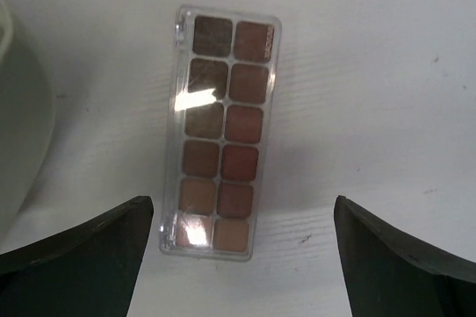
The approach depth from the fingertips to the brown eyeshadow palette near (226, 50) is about 8 centimeters.
